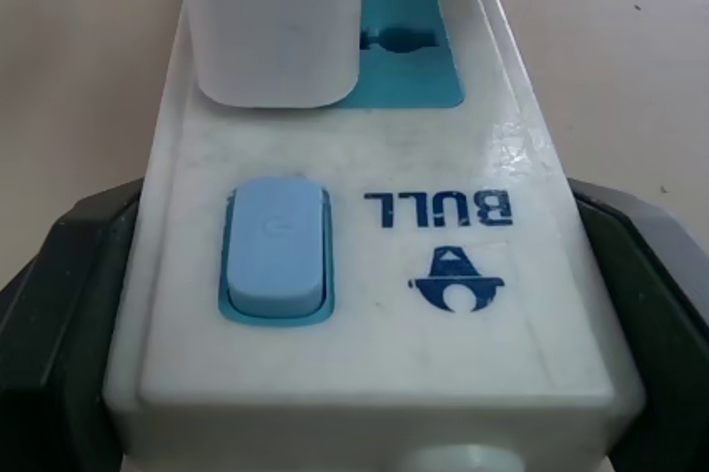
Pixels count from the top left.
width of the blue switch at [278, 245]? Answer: 1.3 cm
